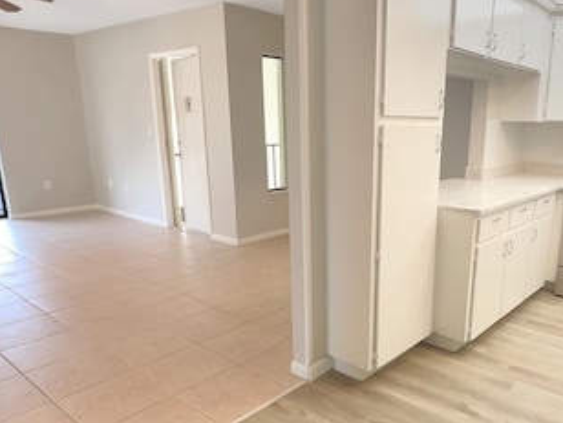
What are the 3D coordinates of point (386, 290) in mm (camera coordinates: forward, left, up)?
(2440, -582, -428)

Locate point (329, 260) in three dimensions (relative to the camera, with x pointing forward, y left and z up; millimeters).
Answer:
(2567, -289, -280)

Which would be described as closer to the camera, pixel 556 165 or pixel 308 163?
pixel 308 163

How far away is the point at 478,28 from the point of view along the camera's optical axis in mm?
2730

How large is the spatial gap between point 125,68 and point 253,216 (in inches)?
105

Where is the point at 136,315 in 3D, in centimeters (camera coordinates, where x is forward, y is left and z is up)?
(369, 103, -80)

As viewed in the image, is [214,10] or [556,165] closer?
[556,165]

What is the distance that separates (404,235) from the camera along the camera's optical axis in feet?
8.17

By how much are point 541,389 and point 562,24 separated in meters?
2.85

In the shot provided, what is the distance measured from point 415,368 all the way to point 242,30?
4032mm

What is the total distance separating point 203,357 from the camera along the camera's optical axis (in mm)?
2971

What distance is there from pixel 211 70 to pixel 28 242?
2.86 m

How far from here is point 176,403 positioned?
98.6 inches

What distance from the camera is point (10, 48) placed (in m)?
6.92

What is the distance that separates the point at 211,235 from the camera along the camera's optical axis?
19.3ft

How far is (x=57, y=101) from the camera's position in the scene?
7.38 m

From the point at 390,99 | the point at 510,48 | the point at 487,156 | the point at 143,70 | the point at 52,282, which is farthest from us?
the point at 143,70

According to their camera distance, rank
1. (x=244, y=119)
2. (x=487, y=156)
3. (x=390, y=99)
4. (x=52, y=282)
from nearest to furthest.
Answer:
(x=390, y=99) < (x=487, y=156) < (x=52, y=282) < (x=244, y=119)

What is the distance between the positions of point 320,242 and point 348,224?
22 centimetres

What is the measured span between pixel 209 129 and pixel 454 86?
2833 millimetres

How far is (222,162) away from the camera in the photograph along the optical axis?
5506 millimetres

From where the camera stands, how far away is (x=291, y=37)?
2370 mm

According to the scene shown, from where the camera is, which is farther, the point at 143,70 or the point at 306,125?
the point at 143,70
